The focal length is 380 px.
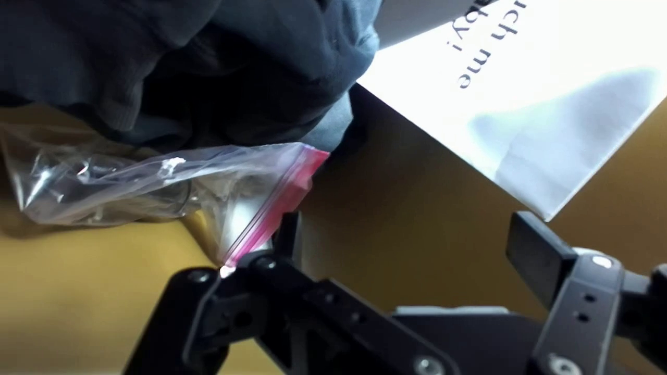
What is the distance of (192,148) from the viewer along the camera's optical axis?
329 millimetres

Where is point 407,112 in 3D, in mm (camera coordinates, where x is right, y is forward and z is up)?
(68, 366, 72)

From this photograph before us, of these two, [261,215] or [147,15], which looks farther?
[261,215]

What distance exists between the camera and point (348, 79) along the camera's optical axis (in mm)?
255

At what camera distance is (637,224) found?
0.29 metres

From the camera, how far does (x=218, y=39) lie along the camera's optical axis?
0.23m

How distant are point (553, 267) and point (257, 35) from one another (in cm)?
18.1

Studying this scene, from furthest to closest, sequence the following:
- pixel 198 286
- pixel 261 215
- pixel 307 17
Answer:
pixel 261 215 → pixel 307 17 → pixel 198 286

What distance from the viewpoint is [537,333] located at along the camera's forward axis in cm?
8.7

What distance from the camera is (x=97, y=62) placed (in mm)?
236

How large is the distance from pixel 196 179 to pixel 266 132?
167 millimetres

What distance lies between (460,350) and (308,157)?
268 mm

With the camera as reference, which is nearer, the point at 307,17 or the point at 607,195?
the point at 307,17

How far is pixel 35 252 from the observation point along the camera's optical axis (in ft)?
1.29

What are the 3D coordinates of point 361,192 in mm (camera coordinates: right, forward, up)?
(30, 451, -5)

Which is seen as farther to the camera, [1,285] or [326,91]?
[1,285]

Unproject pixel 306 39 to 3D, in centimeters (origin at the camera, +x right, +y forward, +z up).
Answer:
(-1.7, 21.7, 8.5)

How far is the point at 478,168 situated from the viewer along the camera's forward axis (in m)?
0.33

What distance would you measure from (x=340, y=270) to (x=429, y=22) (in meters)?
0.29

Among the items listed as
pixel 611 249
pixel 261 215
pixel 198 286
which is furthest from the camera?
pixel 261 215

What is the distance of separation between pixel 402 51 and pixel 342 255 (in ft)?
0.80

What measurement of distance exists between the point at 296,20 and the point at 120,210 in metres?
0.34

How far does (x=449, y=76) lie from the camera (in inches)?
13.67
